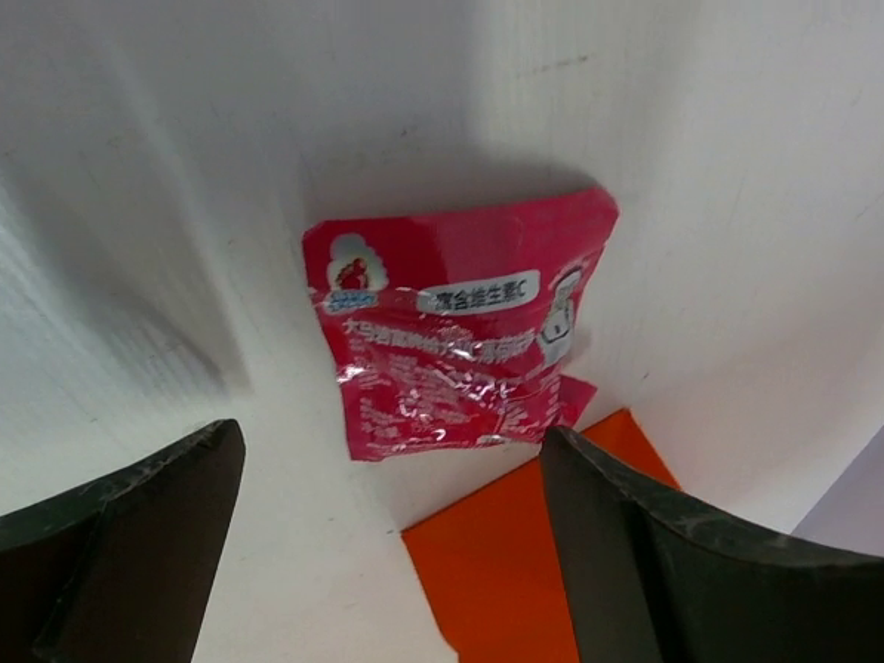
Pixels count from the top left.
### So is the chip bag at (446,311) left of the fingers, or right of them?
Right.

